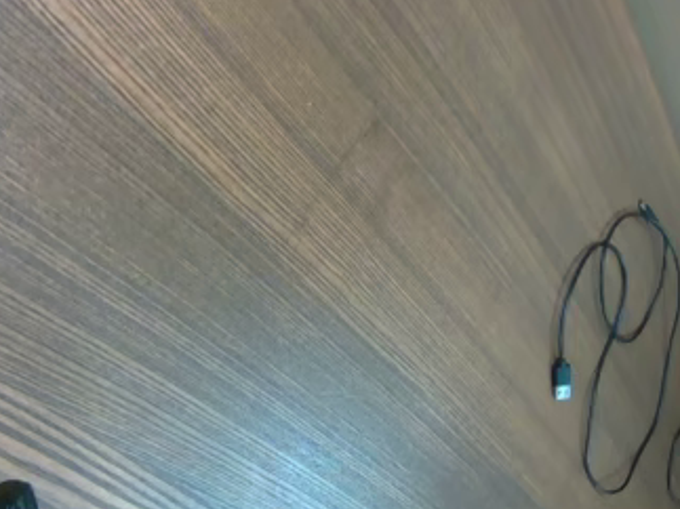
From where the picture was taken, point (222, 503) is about 33.5 centimetres away.
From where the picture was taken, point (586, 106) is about 53.6 centimetres away.
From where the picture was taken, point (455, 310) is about 44.6 centimetres away.
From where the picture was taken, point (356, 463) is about 39.6 centimetres away.
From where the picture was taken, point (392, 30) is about 38.9 centimetres away.
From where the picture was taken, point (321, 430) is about 37.5 centimetres away.
